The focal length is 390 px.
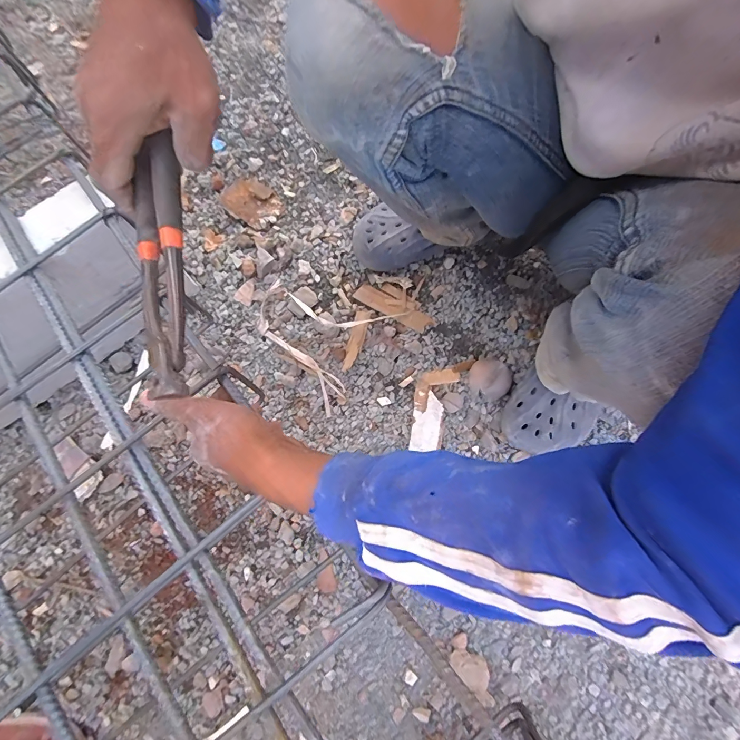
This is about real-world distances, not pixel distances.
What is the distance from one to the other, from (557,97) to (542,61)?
2.9 cm

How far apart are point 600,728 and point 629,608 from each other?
1.535ft

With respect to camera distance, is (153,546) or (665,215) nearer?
(665,215)

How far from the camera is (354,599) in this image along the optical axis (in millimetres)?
496

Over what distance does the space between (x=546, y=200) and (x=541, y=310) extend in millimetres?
216

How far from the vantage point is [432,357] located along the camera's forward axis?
578mm

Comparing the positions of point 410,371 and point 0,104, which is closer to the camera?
point 410,371

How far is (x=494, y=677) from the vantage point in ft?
1.53

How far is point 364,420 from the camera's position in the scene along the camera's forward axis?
562 millimetres

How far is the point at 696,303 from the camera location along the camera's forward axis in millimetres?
159

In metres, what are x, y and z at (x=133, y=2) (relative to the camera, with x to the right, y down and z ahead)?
(-0.136, -0.212, 0.222)

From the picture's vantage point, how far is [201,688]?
476 mm

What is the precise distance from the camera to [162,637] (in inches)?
19.55

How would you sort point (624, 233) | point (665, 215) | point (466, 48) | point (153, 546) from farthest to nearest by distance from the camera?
1. point (153, 546)
2. point (466, 48)
3. point (624, 233)
4. point (665, 215)

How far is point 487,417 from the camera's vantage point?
1.797 ft

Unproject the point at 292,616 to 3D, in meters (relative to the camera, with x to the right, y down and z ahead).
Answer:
(-0.100, 0.319, 0.499)

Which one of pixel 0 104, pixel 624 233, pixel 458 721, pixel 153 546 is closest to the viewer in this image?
pixel 624 233

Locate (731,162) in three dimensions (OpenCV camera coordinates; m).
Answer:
(0.169, -0.097, 0.181)

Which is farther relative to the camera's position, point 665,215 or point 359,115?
point 359,115

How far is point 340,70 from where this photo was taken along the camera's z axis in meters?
0.23

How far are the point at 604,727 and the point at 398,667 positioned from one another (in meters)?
0.24

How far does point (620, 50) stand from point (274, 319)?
0.50 m

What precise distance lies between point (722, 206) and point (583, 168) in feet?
0.54
